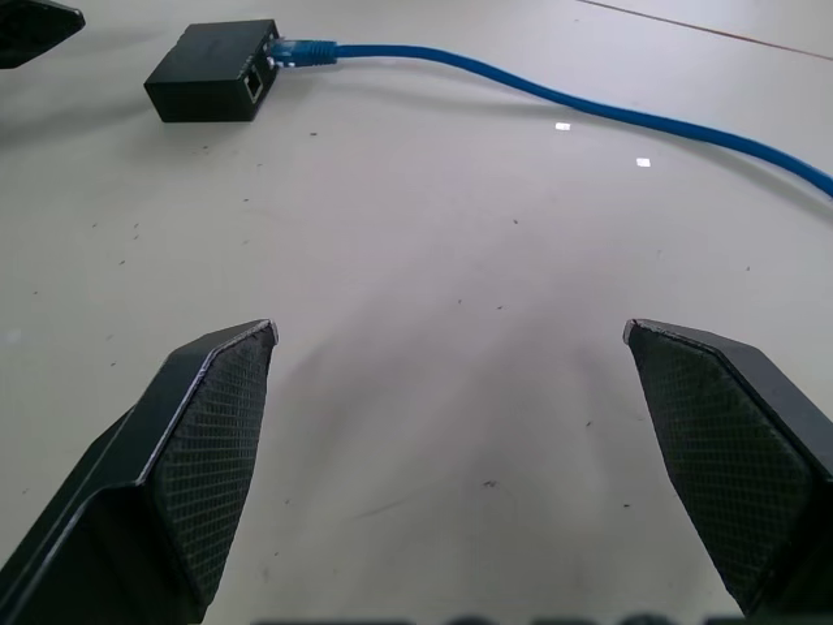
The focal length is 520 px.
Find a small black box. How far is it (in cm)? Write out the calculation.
Location: (215, 77)
Edge pixels: (152, 73), (276, 69)
Size in the image = sqrt((276 - 152)**2 + (73 - 69)**2) = 124 px
Physical size ~ 5.2 cm
Distance from the camera = focal length * physical size / size in the image = 520 * 5.2 / 124 = 21.8 cm
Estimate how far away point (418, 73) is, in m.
0.225
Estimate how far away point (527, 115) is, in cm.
19.9
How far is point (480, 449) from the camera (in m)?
0.120
